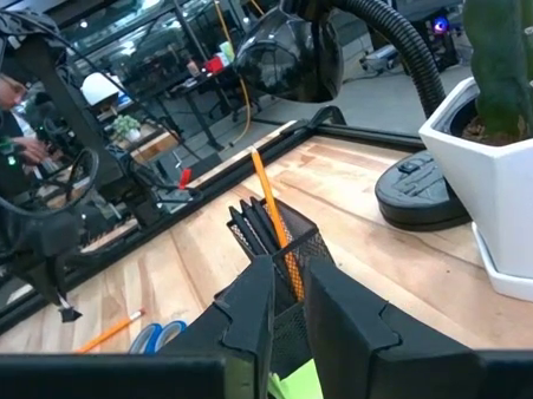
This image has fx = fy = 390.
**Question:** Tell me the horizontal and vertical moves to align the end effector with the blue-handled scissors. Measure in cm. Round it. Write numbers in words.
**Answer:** Left: thirteen centimetres and down: twenty-three centimetres.

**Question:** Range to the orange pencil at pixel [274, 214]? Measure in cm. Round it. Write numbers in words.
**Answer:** Thirty-seven centimetres.

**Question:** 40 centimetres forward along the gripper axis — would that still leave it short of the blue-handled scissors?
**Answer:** No.

